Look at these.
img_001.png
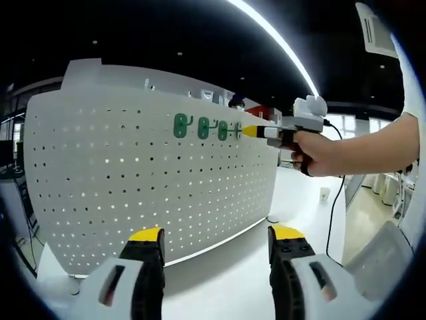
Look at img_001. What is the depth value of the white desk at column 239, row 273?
The scene depth at the white desk at column 239, row 273 is 0.25 m.
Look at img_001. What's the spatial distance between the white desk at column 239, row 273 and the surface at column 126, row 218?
The distance of the white desk at column 239, row 273 from the surface at column 126, row 218 is about 0.27 m.
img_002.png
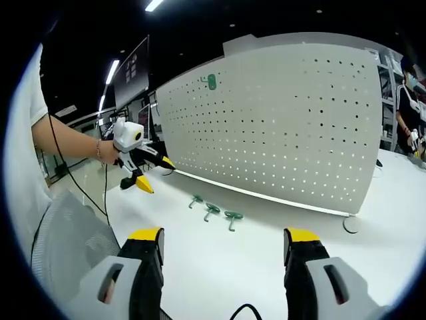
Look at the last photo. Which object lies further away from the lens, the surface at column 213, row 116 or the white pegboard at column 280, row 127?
Of the surface at column 213, row 116 and the white pegboard at column 280, row 127, the one farther from the camera is the surface at column 213, row 116.
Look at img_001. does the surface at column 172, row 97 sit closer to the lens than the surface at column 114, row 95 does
No.
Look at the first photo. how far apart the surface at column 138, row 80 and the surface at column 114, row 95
The straight-line distance between the surface at column 138, row 80 and the surface at column 114, row 95 is 2.80 m.
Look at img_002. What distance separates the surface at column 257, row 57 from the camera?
The range from the camera to the surface at column 257, row 57 is 0.23 m.
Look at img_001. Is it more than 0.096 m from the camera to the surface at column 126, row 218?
Yes.
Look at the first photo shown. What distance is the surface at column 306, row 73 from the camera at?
The surface at column 306, row 73 has a depth from the camera of 1.94 m.
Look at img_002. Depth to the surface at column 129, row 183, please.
Seen from the camera, the surface at column 129, row 183 lies at a depth of 0.52 m.
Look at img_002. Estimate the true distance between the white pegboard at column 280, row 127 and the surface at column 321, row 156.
Going straight from the white pegboard at column 280, row 127 to the surface at column 321, row 156 covers 0.11 m.
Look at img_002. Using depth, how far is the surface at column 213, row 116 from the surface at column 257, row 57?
Between the surface at column 213, row 116 and the surface at column 257, row 57, the distance is 0.20 m.
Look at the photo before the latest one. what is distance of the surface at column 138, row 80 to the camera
The depth of the surface at column 138, row 80 is 2.10 m.
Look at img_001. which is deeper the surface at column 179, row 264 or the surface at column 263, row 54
Comparing how far the surface at column 179, row 264 and the surface at column 263, row 54 are from the camera, the farther is the surface at column 263, row 54.
